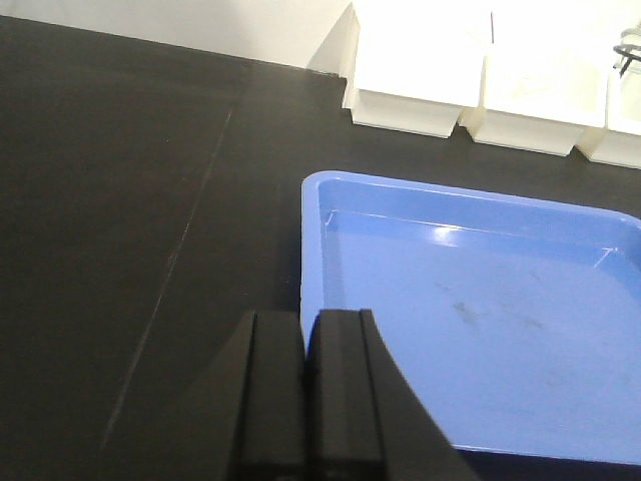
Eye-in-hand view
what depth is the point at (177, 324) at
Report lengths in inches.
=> Close to 12.5 inches.
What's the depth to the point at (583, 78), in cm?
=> Depth: 64.5 centimeters.
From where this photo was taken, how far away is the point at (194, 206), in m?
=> Close to 0.429 meters.
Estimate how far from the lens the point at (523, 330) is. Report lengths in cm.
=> Close to 36.8 centimeters.
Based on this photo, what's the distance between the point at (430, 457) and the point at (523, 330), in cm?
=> The distance is about 33.3 centimeters.
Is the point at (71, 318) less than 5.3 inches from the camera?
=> No
